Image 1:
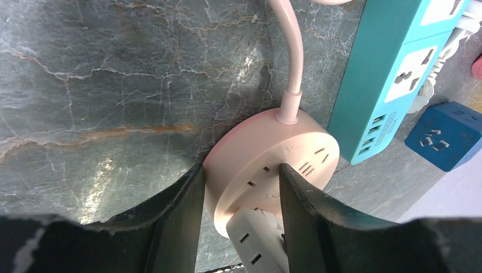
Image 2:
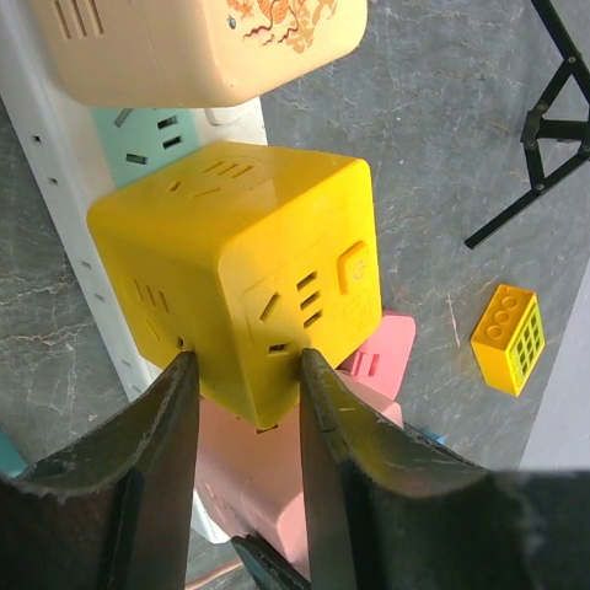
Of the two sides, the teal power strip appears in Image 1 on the right.
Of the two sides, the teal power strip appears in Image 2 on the left.
